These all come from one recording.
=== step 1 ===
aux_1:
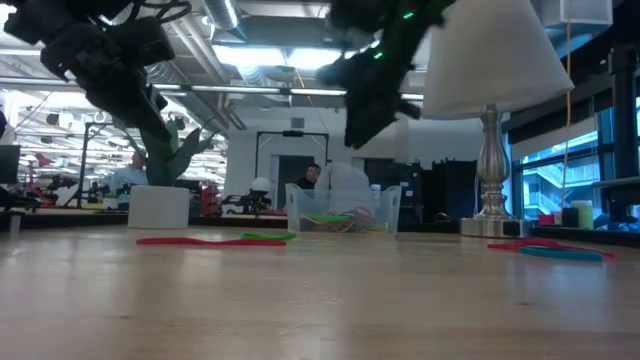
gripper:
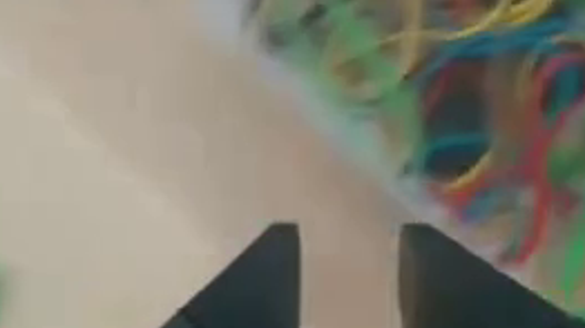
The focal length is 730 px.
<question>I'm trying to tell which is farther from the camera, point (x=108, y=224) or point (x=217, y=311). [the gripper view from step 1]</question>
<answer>point (x=108, y=224)</answer>
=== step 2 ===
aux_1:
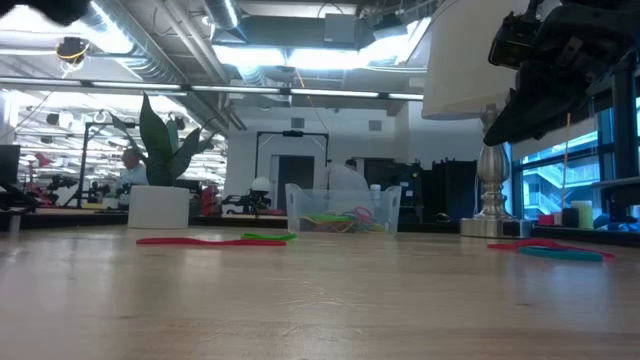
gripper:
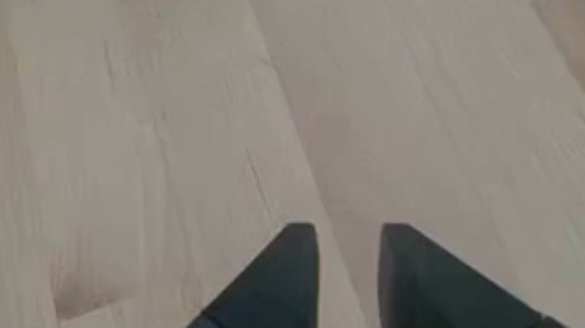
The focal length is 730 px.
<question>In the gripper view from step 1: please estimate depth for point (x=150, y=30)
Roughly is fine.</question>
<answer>26 cm</answer>
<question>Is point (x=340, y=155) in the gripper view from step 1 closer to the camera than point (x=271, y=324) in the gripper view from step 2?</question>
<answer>no</answer>
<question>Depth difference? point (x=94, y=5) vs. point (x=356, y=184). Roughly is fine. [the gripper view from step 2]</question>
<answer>5 cm</answer>
